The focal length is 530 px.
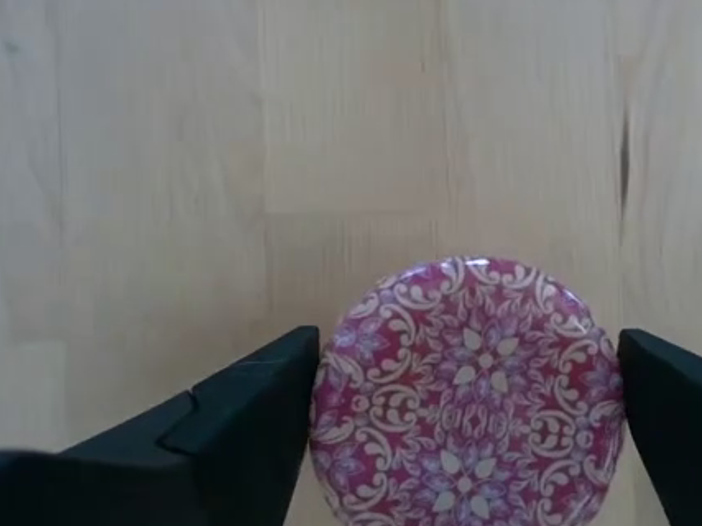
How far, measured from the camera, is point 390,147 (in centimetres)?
13.5

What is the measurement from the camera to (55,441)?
129 millimetres

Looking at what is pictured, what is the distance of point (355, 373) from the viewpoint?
9.2cm

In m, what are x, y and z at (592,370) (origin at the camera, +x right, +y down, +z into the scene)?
(0.042, 0.019, 0.089)

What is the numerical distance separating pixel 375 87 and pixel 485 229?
0.150 feet

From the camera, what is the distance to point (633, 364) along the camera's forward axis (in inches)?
3.59

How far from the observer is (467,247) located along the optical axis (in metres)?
0.135

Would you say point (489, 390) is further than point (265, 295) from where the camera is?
No

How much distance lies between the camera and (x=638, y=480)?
13.5 cm

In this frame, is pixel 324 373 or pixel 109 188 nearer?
pixel 324 373

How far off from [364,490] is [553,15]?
0.419 feet

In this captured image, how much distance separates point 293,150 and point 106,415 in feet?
0.248

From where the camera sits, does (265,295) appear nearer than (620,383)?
No

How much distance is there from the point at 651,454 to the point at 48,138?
0.143m

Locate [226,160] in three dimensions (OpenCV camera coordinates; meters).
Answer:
(-0.030, -0.025, 0.133)

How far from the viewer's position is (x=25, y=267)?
0.428 ft

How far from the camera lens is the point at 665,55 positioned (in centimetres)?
13.9

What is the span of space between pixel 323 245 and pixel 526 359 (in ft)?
0.201

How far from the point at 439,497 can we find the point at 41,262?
10.3 centimetres

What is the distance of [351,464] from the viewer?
9.2 centimetres

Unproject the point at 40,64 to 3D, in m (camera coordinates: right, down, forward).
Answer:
(-0.071, -0.046, 0.132)
